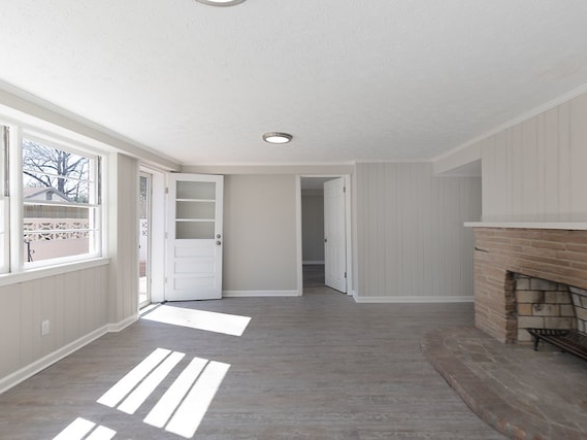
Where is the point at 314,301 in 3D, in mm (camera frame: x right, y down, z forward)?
(338, 1304, 5021)

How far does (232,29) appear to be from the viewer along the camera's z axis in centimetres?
159

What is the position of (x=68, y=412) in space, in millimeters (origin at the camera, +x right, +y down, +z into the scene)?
(-1518, 1308, 2204)

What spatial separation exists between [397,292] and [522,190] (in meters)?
2.51

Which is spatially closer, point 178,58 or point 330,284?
point 178,58

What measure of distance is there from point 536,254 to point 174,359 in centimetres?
340

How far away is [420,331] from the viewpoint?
140 inches

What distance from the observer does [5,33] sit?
1.66 m

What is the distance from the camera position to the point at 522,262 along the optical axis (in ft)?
9.22

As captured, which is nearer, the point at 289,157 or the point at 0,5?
the point at 0,5

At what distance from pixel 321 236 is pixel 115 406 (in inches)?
294

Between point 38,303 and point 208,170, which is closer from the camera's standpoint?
point 38,303

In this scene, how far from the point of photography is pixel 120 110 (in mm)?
2784

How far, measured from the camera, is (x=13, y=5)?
1.45 m

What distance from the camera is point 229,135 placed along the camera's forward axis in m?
3.56

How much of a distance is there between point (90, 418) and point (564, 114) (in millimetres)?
4141

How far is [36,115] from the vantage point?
255 cm

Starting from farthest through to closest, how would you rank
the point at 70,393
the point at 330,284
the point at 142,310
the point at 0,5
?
the point at 330,284 → the point at 142,310 → the point at 70,393 → the point at 0,5

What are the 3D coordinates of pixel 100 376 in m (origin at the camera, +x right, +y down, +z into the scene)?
(-1.60, 1.30, 2.69)

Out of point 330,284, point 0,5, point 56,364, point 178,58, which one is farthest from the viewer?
point 330,284

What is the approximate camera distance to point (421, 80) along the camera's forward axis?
2.14 meters

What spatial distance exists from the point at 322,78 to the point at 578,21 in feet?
4.47

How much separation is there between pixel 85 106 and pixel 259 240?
3235 millimetres
